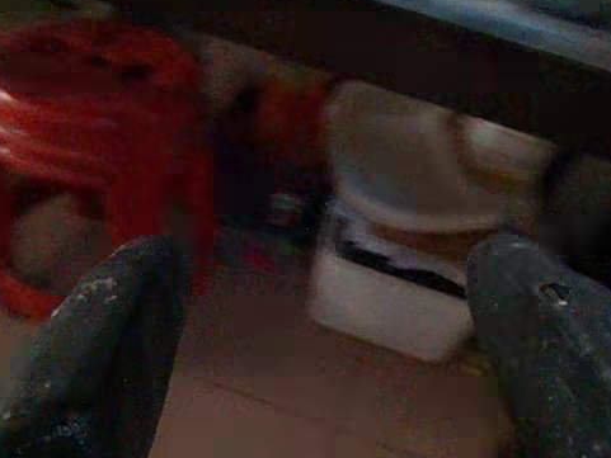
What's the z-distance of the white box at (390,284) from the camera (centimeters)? 86 cm.
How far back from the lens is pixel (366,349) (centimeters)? 100 cm.
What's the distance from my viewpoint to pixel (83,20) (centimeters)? 82 cm.
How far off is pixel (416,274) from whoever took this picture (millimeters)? 858 mm.
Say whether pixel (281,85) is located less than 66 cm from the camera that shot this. Nope.
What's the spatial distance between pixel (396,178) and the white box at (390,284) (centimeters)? 21 cm.
